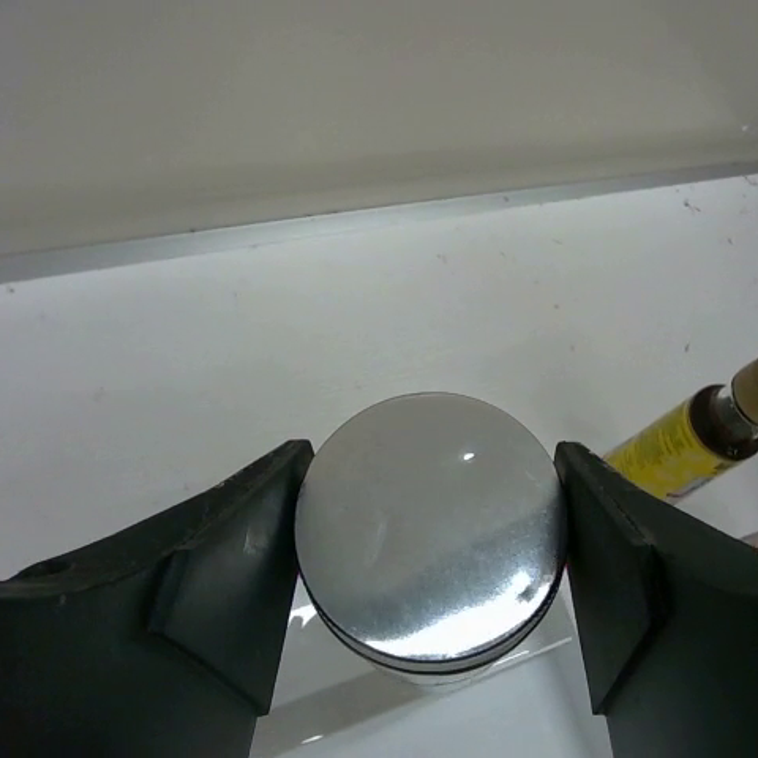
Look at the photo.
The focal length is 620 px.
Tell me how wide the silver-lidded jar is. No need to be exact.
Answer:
approximately 57 mm
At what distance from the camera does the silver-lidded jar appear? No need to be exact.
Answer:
approximately 122 mm
